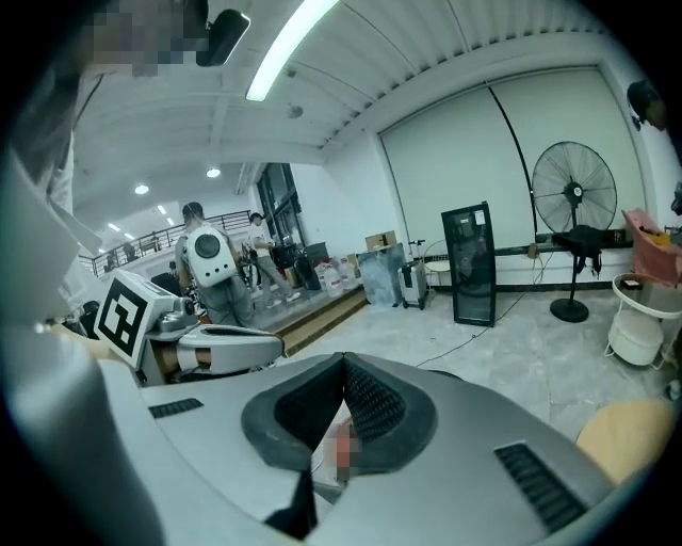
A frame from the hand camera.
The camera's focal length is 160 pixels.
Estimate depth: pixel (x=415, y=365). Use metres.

1.110 m

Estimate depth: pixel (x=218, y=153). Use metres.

1.531 m

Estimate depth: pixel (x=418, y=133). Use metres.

1.765 m

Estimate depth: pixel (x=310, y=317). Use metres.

2.207 m

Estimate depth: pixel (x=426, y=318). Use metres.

1.670 m

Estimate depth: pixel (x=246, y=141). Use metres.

1.751 m

